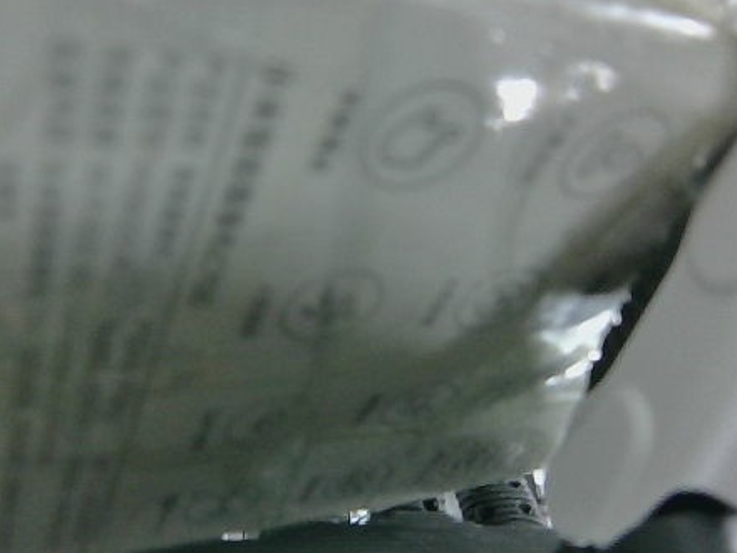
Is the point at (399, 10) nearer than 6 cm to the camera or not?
no
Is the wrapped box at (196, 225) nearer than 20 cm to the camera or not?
yes
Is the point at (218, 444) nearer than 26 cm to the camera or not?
yes
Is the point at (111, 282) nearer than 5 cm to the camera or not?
no
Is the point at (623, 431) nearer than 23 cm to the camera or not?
yes
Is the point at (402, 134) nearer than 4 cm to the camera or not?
no
